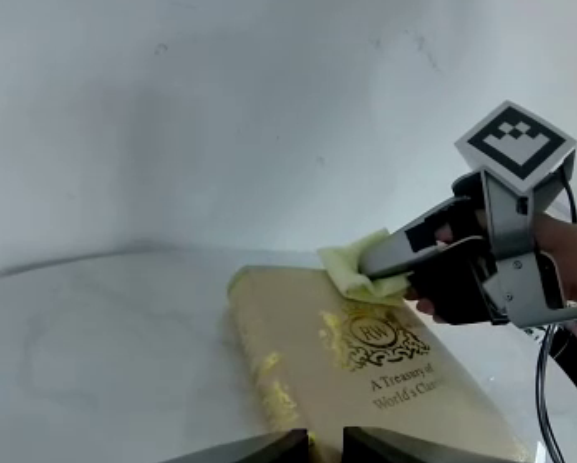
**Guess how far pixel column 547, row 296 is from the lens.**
About 11.4 centimeters.

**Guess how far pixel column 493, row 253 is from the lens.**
About 13.8 centimeters.

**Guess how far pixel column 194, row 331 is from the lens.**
About 16.9 centimeters.

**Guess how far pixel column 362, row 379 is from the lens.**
About 12.0 centimeters.

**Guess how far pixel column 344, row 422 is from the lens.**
About 10.0 centimeters.

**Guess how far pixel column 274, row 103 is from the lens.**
About 24.1 centimeters.

